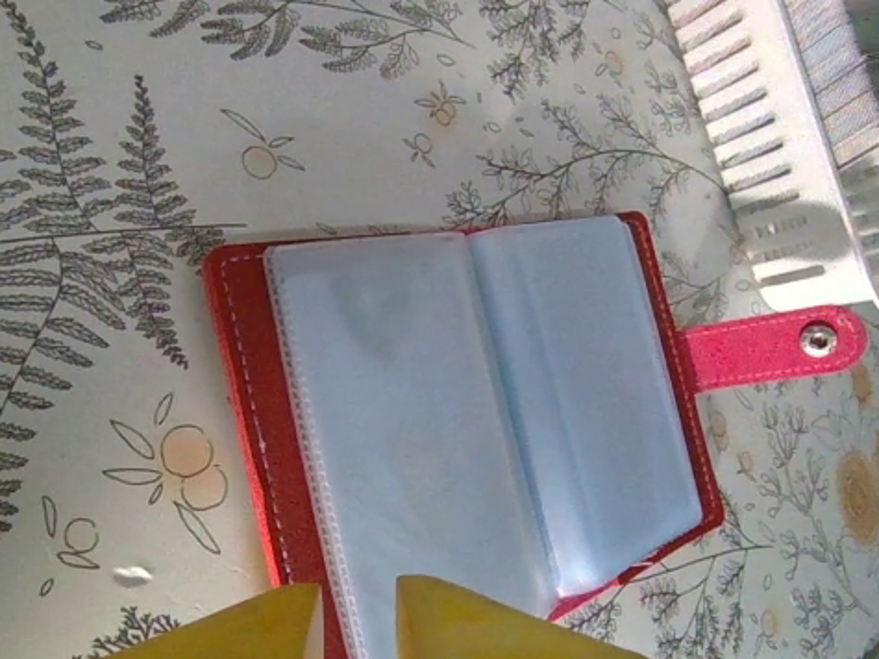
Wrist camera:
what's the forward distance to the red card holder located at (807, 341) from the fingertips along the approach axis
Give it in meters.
Around 0.127m
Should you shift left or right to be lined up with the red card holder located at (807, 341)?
Right
